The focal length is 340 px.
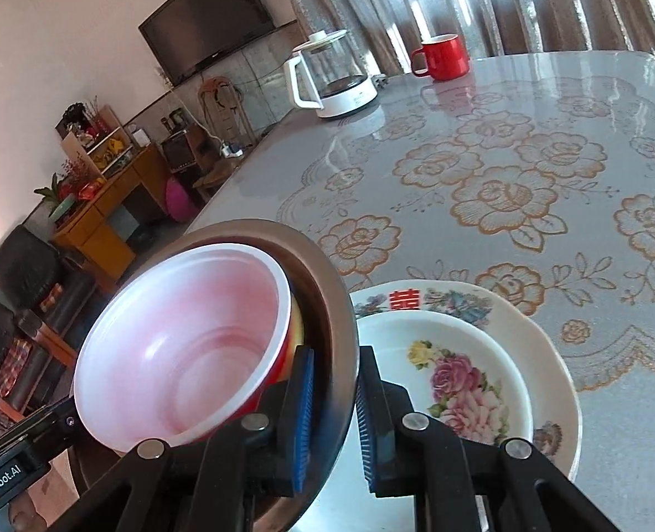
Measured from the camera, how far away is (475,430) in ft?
0.505

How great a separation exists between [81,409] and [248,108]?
239.4 centimetres

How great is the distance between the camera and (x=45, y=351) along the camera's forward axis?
5.616 feet

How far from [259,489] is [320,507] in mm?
132

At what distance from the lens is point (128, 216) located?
2846 millimetres

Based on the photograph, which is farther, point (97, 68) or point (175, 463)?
point (97, 68)

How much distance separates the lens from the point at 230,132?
2255 mm

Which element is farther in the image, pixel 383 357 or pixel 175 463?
pixel 383 357

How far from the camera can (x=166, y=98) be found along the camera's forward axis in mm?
2245

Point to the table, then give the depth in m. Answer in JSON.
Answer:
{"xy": [615, 210], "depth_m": 0.222}

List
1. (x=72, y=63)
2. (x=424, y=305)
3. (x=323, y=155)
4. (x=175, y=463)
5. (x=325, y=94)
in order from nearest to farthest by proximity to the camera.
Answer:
(x=175, y=463) → (x=424, y=305) → (x=323, y=155) → (x=325, y=94) → (x=72, y=63)

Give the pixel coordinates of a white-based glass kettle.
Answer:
(333, 71)

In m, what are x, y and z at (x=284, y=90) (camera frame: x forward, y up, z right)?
(1.998, 1.142, -0.284)

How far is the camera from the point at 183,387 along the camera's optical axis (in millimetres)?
158

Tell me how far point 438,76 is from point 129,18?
2.554m

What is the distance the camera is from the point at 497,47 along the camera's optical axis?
131.1 cm

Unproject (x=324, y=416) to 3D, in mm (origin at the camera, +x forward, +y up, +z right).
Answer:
(99, -47, -1)

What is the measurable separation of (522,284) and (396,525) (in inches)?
7.35

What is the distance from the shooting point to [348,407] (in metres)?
0.098

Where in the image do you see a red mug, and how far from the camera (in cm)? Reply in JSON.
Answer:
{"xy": [441, 56], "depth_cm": 55.0}
